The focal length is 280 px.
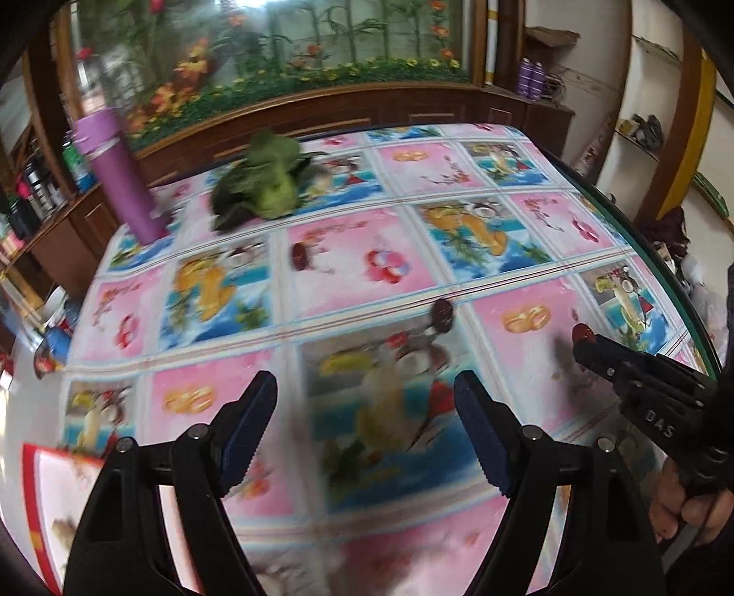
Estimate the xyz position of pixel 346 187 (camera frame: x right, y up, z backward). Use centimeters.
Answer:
(-2.3, 14.9, -34.6)

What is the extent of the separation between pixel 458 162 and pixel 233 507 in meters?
0.484

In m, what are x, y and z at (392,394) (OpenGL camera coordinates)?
(0.019, -0.063, -0.186)

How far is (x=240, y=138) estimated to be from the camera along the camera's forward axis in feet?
2.962

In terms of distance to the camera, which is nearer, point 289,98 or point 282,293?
point 282,293

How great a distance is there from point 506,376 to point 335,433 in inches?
5.08

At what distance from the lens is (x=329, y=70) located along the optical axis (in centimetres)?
85.0

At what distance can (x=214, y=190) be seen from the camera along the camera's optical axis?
0.787 feet

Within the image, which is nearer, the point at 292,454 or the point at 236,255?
the point at 292,454

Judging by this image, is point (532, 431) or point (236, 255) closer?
point (532, 431)

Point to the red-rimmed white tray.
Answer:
[34, 486]

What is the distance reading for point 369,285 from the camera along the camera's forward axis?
0.244 meters

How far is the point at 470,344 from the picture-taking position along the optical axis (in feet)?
0.667

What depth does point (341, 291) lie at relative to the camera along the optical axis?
0.791ft

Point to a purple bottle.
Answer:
(119,181)

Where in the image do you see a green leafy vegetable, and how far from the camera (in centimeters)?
(266,185), 26.9 centimeters

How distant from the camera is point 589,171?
0.918m

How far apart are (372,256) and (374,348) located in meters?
0.097

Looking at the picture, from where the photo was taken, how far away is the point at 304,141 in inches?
17.64

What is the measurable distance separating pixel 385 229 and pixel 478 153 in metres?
0.255
